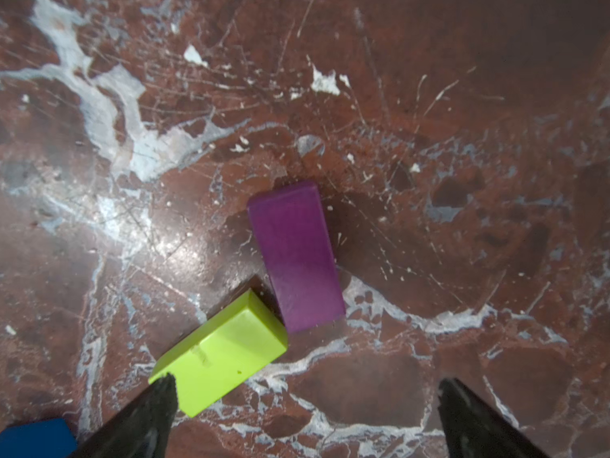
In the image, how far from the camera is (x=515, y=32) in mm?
110

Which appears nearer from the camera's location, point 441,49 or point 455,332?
point 441,49

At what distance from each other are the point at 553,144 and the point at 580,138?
1.3 centimetres

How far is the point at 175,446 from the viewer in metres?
0.160

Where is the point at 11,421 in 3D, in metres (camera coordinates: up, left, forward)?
(-0.096, 0.157, 0.143)

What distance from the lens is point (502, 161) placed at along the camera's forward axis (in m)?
0.125

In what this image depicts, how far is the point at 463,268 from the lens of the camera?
141mm

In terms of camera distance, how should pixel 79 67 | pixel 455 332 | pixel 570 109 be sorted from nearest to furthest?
pixel 79 67 → pixel 570 109 → pixel 455 332

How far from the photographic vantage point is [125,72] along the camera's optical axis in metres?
0.102

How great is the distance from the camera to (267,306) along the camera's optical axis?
13.7 centimetres

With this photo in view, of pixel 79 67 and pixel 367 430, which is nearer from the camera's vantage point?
pixel 79 67

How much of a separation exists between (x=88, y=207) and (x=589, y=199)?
235mm

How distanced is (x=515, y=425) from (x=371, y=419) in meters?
0.104

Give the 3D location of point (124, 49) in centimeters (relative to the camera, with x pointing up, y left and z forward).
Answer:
(6.1, 6.5, 9.9)

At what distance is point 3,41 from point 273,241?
11.4 centimetres

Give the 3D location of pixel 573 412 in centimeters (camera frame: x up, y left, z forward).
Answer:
(-11.7, -18.5, 18.4)

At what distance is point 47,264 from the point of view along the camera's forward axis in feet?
0.395

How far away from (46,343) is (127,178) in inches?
3.57

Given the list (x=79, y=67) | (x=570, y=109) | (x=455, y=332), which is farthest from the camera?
(x=455, y=332)

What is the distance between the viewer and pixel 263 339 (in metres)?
0.126

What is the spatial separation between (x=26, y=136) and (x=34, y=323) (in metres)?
0.081

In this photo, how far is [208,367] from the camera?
12.7cm
